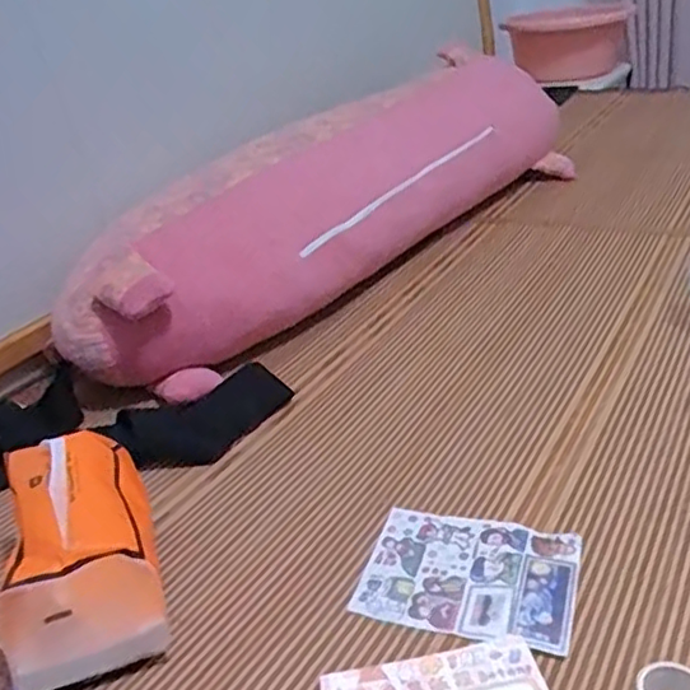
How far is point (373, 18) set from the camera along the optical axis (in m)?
1.502

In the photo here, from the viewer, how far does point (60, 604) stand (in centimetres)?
40.9

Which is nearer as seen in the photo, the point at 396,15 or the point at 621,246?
the point at 621,246

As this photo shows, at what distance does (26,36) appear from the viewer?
2.515ft

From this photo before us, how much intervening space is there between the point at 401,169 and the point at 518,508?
1.575 feet

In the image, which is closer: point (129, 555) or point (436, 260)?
point (129, 555)

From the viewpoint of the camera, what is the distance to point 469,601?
46.2cm

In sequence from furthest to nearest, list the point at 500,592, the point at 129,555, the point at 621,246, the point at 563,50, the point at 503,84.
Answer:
the point at 563,50, the point at 503,84, the point at 621,246, the point at 500,592, the point at 129,555

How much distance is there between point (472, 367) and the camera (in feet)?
2.383

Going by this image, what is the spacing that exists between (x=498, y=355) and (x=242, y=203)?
12.59 inches

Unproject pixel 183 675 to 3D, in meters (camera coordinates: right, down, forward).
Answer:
(-0.117, 0.241, 0.525)

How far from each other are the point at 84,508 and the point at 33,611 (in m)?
0.065

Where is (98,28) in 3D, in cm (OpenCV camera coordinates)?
(-32.5, -41.8, 95.2)

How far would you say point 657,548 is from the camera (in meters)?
0.488

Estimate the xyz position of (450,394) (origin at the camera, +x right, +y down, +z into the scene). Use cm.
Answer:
(10.3, 4.8, 70.4)

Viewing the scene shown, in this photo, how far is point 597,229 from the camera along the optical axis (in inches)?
38.24

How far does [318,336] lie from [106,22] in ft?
1.790

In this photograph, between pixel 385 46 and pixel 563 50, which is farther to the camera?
pixel 563 50

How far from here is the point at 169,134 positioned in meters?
1.127

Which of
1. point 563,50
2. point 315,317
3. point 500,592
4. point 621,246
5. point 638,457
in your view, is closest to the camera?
point 500,592

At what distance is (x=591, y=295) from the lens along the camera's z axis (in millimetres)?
816

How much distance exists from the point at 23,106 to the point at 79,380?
0.892 feet

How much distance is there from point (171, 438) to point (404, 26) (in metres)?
1.222
